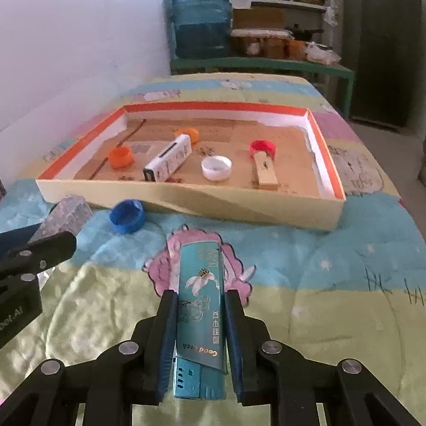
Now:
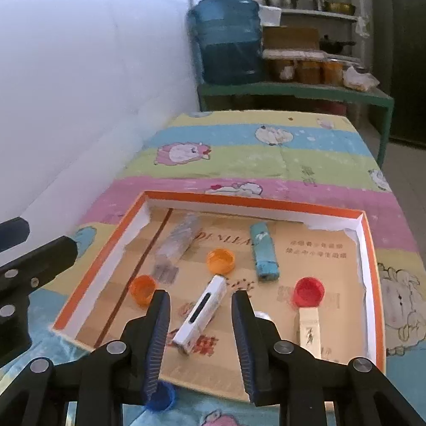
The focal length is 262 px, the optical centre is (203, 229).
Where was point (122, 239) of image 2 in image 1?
[102, 135]
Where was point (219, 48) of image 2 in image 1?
[192, 27]
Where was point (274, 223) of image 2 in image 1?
[233, 123]
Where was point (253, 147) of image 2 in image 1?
[217, 90]
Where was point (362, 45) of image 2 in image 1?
[330, 33]
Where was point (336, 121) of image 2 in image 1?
[293, 79]
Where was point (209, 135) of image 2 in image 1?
[179, 85]
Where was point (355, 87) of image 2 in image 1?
[317, 61]
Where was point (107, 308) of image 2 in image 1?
[85, 175]
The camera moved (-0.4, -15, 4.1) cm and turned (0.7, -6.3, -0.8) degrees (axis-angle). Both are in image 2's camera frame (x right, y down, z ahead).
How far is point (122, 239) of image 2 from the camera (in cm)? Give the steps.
Match in image 1: (102, 135)
Lens distortion: too large to triangulate
Estimated depth ≈ 32.3 cm
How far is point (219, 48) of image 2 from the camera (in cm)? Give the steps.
Match in image 1: (192, 27)
Lens distortion: too large to triangulate
Estimated depth ≈ 86.1 cm
